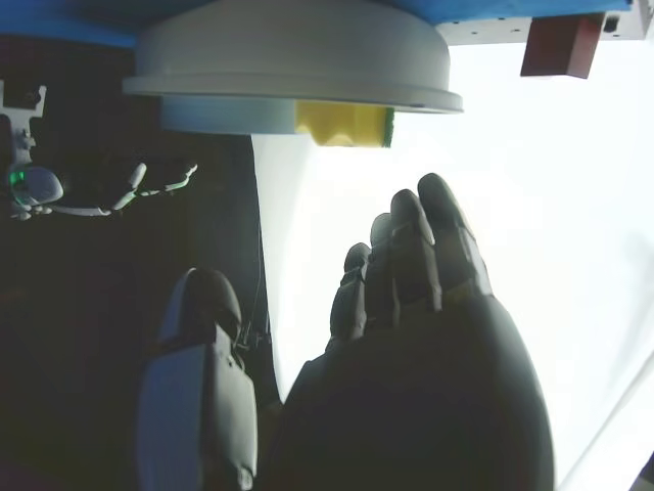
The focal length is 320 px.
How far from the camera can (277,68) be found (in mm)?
156

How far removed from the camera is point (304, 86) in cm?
15.6

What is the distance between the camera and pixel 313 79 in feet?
0.51

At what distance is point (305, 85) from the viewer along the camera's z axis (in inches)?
6.15
